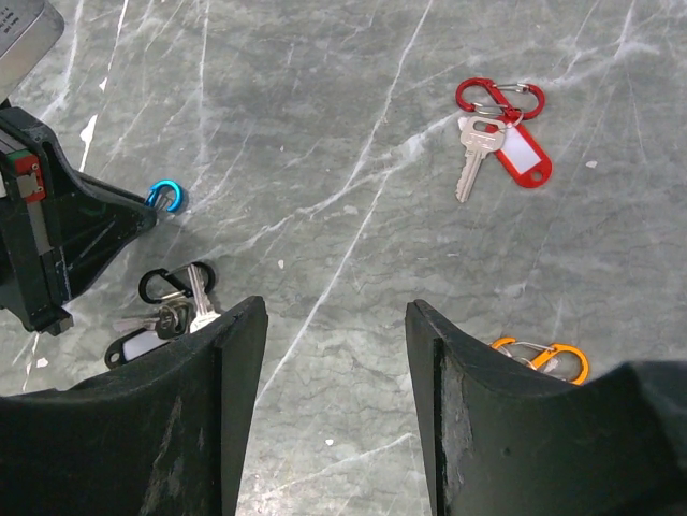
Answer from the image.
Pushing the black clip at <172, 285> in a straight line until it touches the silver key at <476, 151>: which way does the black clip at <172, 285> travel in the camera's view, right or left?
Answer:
right
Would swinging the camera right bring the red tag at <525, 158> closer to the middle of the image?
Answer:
yes
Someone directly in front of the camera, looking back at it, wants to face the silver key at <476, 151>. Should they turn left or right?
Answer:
left
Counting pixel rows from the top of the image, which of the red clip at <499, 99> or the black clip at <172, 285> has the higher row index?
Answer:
the black clip
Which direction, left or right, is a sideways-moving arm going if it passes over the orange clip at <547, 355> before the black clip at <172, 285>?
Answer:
left
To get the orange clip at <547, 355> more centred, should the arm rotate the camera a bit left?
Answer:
no
